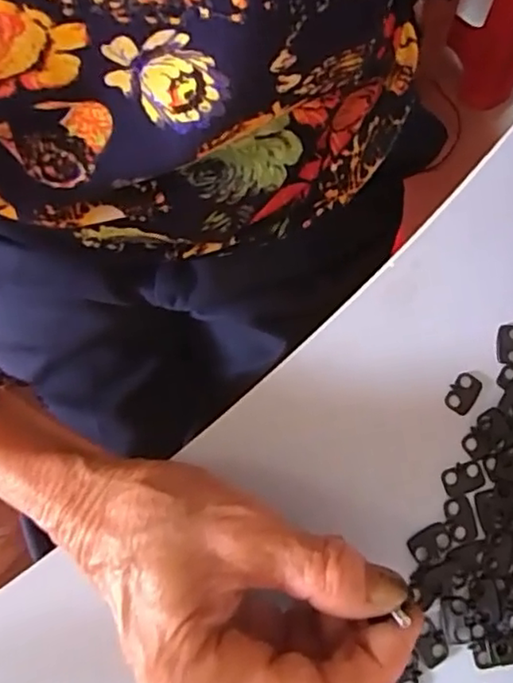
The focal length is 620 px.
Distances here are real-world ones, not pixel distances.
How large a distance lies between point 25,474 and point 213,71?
0.17m

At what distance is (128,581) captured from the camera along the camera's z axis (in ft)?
0.70

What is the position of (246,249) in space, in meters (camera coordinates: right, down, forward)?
(-0.005, -0.061, 0.400)

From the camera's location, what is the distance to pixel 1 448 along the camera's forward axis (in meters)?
0.24

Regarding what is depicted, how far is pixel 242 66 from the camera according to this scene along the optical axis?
244 millimetres

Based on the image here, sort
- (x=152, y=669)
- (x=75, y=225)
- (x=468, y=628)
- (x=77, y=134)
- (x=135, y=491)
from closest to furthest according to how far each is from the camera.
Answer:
(x=152, y=669)
(x=135, y=491)
(x=468, y=628)
(x=77, y=134)
(x=75, y=225)

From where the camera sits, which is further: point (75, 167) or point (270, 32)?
point (75, 167)

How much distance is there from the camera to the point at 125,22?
23.1cm

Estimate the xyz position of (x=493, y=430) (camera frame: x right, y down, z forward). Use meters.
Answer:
(0.106, 0.039, 0.268)

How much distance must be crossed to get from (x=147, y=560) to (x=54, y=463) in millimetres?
53

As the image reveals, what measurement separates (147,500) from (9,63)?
177 mm

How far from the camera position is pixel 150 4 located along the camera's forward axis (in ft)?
0.72

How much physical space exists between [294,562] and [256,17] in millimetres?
192

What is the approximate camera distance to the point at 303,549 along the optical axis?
21.0cm

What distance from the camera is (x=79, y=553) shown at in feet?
0.76

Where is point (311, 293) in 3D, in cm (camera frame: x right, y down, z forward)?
(3.8, -3.3, 41.2)

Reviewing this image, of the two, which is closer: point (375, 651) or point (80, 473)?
point (375, 651)

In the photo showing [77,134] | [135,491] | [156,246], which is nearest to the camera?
[135,491]

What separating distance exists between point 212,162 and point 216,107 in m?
0.08

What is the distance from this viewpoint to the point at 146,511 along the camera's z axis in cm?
21.7

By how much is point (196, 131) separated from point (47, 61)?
6.5 centimetres

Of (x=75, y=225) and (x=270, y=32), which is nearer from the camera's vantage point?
(x=270, y=32)

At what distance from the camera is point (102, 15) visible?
0.23 m
